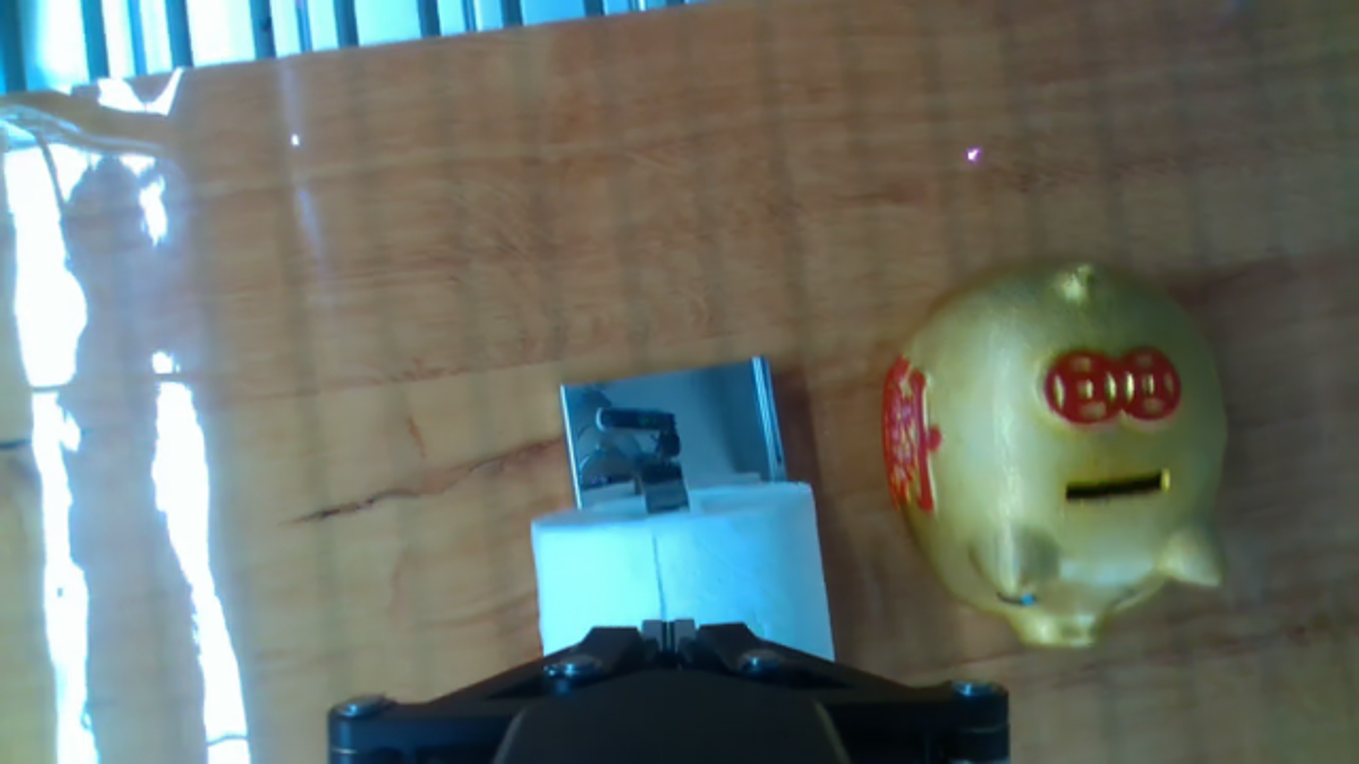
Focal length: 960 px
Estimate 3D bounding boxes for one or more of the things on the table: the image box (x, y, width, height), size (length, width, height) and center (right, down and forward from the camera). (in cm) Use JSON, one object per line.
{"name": "gold piggy bank", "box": [883, 263, 344, 384], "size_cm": [14.7, 11.2, 12.1], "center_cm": [14.2, 3.2, 40.1]}

